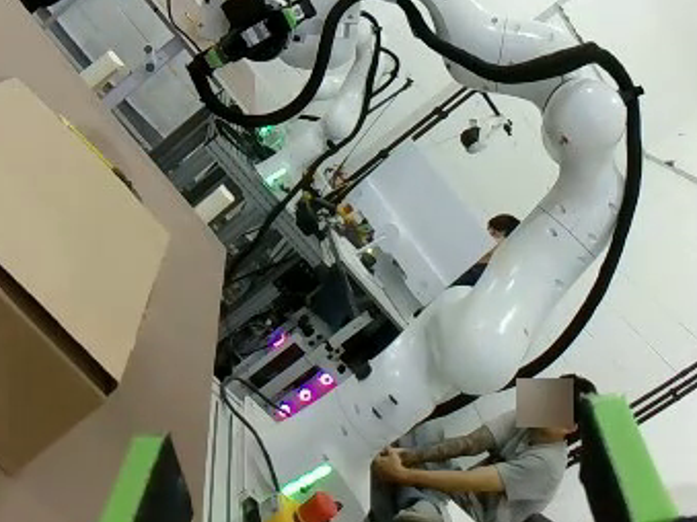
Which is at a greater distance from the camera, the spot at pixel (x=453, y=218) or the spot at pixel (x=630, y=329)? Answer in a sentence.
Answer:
From the camera's viewpoint, the farther of the spot at pixel (x=453, y=218) and the spot at pixel (x=630, y=329) is the spot at pixel (x=630, y=329).
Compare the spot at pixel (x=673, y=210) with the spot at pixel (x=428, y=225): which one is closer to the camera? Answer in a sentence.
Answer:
When the spot at pixel (x=673, y=210) and the spot at pixel (x=428, y=225) are compared by distance to the camera, the closer is the spot at pixel (x=428, y=225).
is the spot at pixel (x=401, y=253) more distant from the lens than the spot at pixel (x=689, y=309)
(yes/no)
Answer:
no
